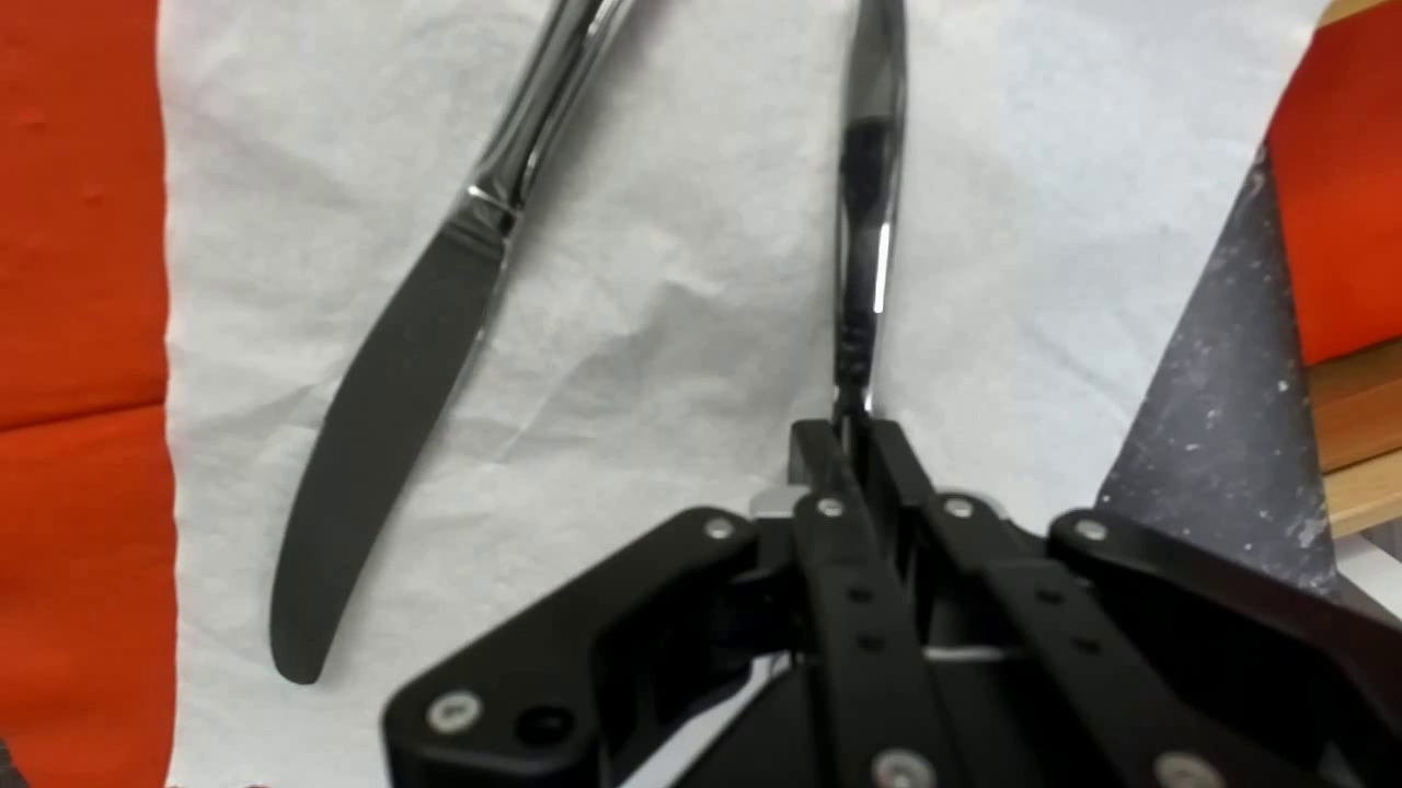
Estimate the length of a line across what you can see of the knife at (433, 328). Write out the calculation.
Physical span: about 2.0 cm
Edges: (386, 305), (477, 350)
Span in pixels = sqrt((477 - 386)^2 + (350 - 305)^2) = 102 px
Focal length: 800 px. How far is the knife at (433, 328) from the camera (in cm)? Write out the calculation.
Distance = focal length * physical span / span in pixels = 800 * 2.0 / 102 = 15.7 cm
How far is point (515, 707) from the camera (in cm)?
8.4
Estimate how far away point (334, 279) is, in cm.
16.3
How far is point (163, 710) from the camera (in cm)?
20.4
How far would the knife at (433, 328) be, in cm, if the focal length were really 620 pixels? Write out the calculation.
Distance = focal length * physical span / span in pixels = 620 * 2.0 / 102 = 12.2 cm
